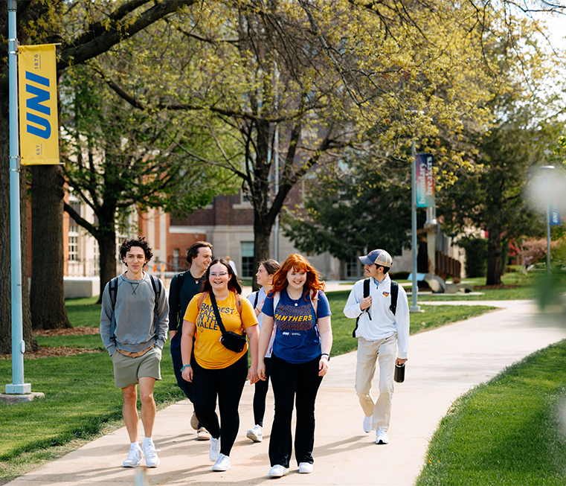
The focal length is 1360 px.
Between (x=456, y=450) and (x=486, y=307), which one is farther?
(x=486, y=307)

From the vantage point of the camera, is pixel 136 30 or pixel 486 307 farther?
pixel 486 307

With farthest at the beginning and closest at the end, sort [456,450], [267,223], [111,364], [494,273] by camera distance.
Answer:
1. [494,273]
2. [267,223]
3. [111,364]
4. [456,450]

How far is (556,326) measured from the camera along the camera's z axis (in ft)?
7.97

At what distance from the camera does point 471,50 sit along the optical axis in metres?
28.5

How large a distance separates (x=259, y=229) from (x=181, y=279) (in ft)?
87.3

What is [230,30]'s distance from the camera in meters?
35.8

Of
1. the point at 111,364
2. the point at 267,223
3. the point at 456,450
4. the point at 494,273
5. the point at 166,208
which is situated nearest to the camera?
the point at 456,450

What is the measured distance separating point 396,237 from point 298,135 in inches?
1294

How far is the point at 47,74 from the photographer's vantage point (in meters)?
17.6

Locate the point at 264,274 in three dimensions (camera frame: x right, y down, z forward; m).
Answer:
(-0.18, 0.30, 13.17)

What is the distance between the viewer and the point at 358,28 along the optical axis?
81.7 ft

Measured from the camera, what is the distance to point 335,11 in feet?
83.6

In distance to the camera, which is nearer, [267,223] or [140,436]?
[140,436]

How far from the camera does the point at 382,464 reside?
10984 millimetres

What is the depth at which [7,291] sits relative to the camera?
22.0 metres

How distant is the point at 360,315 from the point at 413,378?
6396 millimetres

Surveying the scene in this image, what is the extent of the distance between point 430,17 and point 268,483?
19.1 m

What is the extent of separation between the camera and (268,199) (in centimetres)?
4353

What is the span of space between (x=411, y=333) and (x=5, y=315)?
11.3 m

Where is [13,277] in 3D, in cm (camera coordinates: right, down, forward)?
(-334, 43, 1678)

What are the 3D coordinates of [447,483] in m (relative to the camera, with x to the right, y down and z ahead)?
(1.16, 1.69, 9.55)

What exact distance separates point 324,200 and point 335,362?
51.8m
